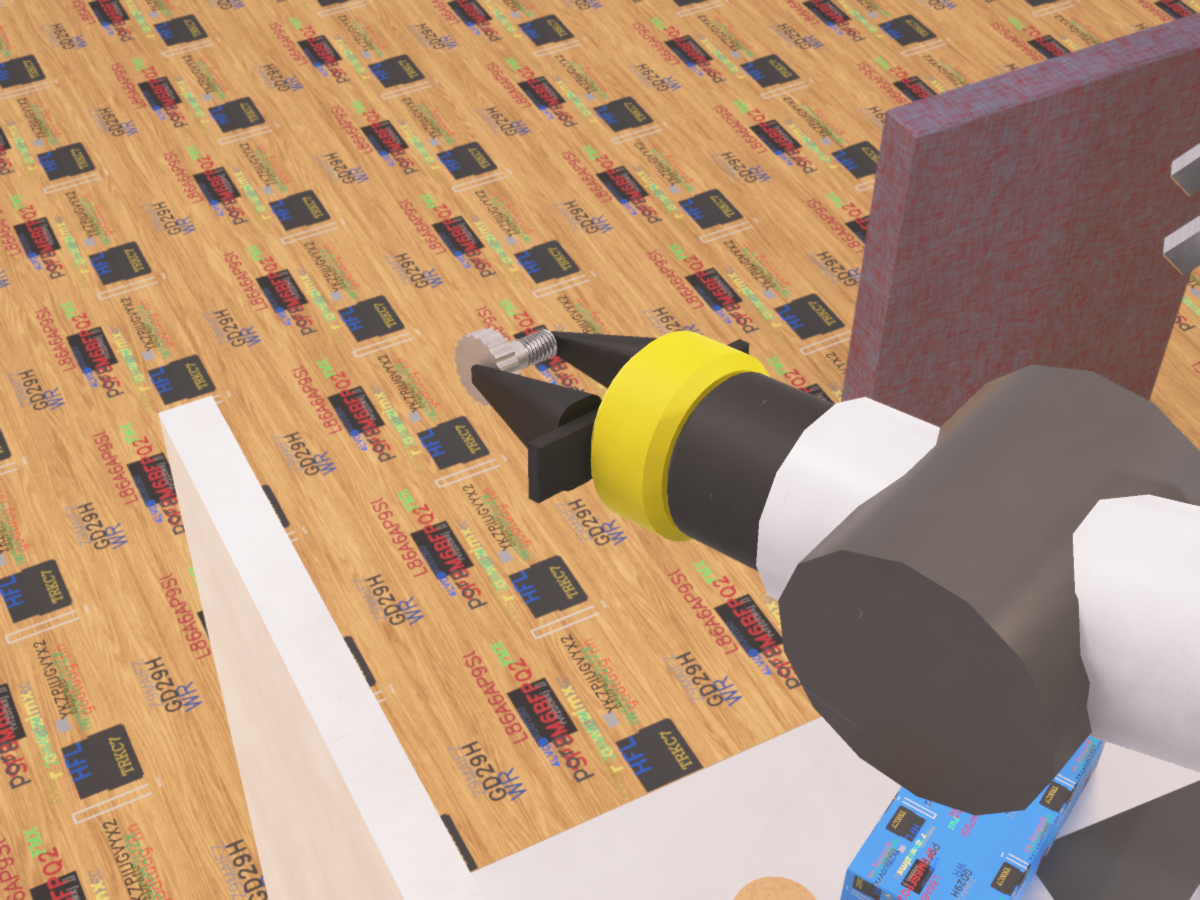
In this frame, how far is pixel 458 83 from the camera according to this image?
9.974 feet

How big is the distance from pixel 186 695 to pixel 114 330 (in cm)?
68.8

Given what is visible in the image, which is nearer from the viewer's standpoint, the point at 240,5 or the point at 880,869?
the point at 880,869

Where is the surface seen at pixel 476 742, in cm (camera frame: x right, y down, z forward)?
(-14.5, 34.4, 208.4)

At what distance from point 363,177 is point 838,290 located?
786 millimetres

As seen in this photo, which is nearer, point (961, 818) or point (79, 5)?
point (961, 818)

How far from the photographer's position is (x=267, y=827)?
30.16 inches

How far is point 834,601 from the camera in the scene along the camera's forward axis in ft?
1.747

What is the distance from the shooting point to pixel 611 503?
63.2cm

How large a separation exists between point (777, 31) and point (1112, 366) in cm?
113.1

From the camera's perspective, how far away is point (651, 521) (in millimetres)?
620

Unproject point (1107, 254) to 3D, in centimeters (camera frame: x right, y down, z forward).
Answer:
(61.0, -23.5, 213.2)

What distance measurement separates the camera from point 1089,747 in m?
0.933

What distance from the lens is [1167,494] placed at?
0.534m

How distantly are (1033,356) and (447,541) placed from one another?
780 mm

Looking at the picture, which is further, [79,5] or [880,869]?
[79,5]

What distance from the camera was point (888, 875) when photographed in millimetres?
878

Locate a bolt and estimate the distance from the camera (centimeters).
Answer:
(500, 354), 67.2 centimeters
